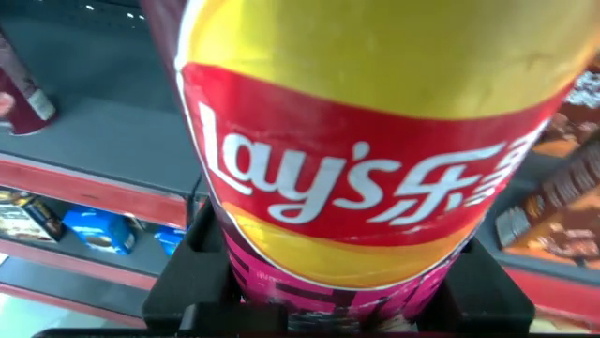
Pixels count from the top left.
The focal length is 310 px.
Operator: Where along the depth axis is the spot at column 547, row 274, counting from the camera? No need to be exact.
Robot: ~337 mm.
